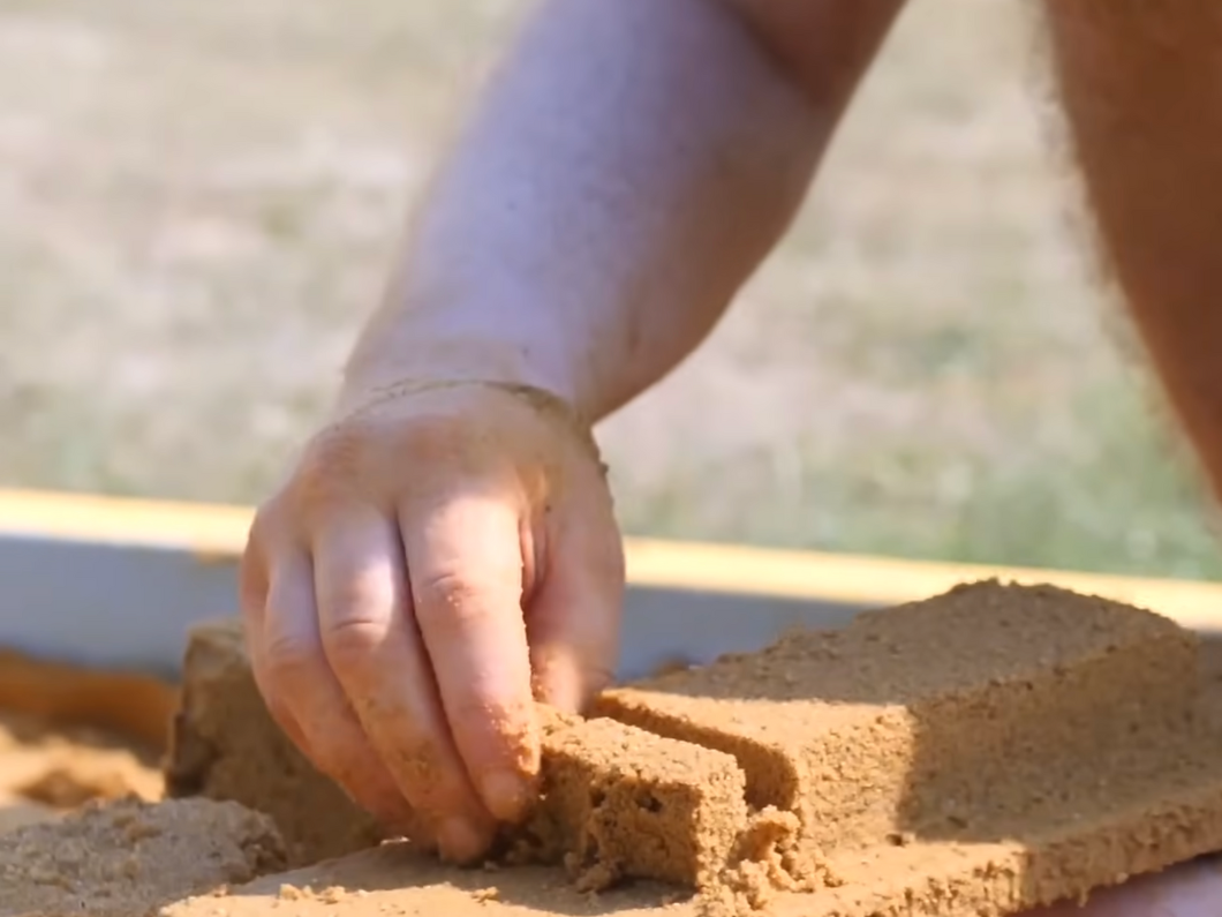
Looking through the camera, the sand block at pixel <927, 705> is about 100.3 cm away.
